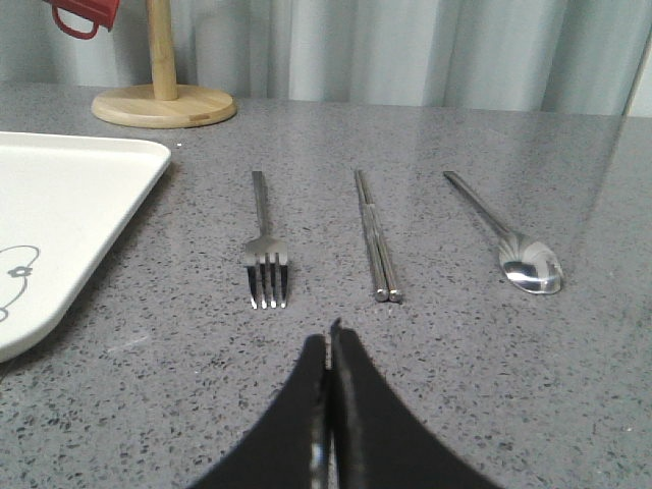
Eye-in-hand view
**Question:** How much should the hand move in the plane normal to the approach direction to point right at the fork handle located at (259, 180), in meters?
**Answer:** left: 0.055 meters / down: 0.029 meters

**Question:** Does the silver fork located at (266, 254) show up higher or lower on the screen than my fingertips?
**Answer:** higher

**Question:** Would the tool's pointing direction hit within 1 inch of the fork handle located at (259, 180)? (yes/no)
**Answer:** no

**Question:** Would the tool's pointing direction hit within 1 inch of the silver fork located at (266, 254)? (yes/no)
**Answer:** no

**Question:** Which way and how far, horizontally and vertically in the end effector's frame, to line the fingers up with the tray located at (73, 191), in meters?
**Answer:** left: 0.180 meters / down: 0.026 meters

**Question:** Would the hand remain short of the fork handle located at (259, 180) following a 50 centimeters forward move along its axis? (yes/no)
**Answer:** no

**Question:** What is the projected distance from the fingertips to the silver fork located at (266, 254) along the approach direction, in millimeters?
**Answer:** 166 millimeters

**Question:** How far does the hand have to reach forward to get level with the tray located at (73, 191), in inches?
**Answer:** 9.6 inches

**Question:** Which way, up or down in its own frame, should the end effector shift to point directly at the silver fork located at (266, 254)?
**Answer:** down

